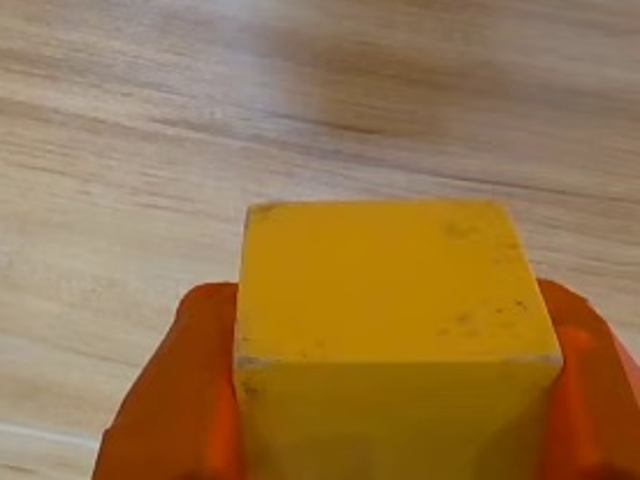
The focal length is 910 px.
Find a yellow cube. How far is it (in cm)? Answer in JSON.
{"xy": [397, 348], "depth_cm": 11.9}
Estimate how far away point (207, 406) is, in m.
0.113
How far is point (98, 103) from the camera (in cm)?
20.4
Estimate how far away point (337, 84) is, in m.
0.200
